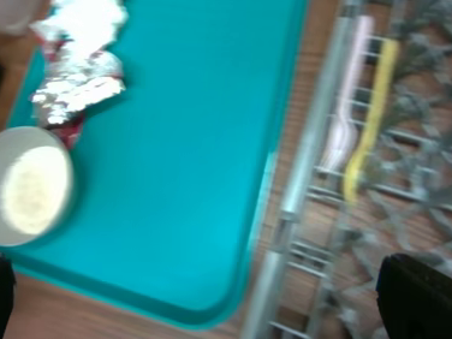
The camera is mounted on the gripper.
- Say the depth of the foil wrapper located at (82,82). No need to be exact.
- 17 inches.
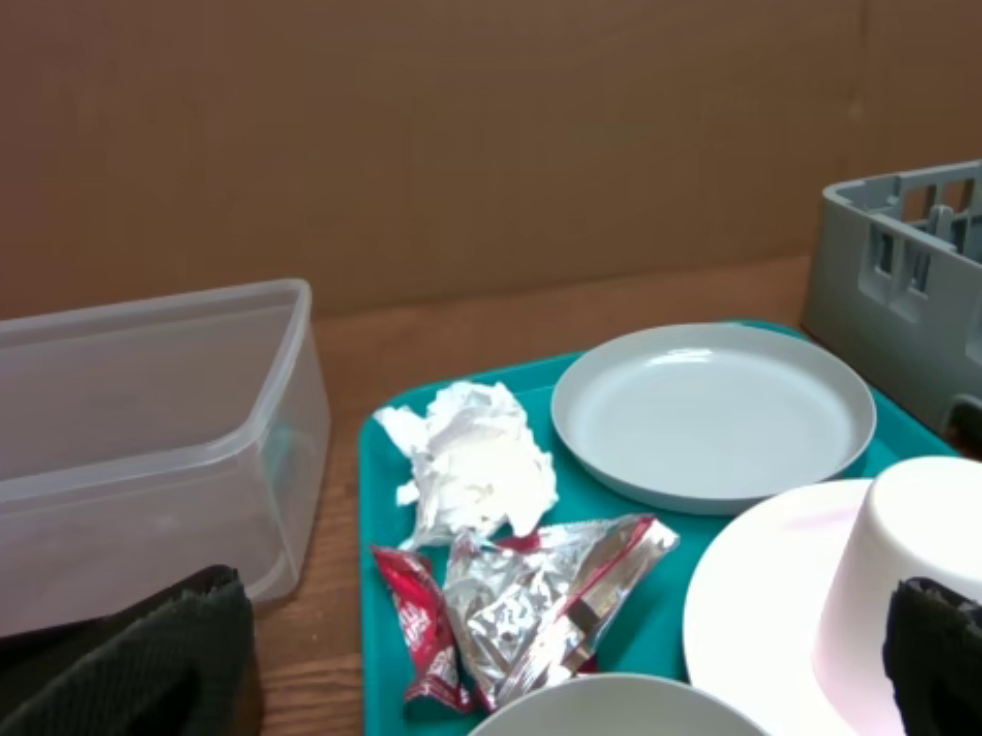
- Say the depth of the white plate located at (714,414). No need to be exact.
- 17 inches.
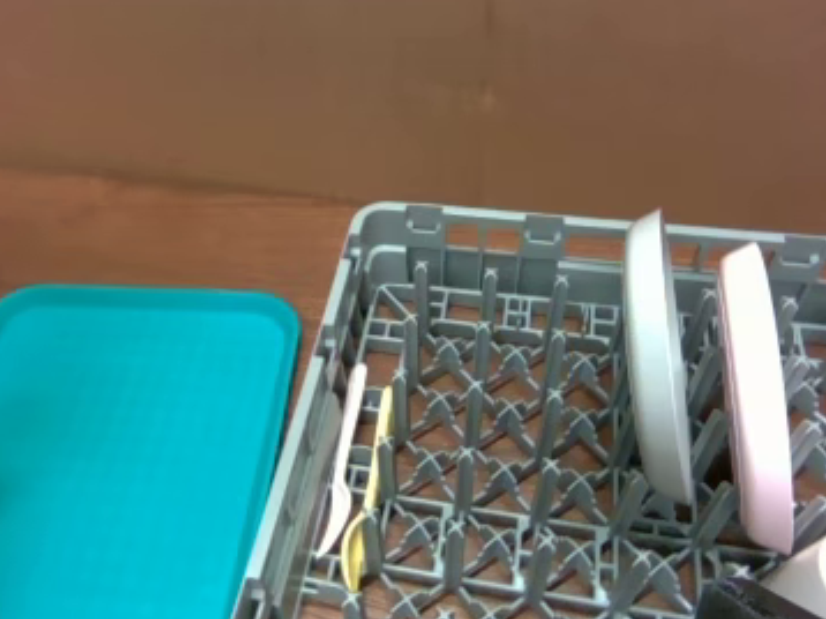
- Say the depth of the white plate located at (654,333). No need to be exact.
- 15 inches.
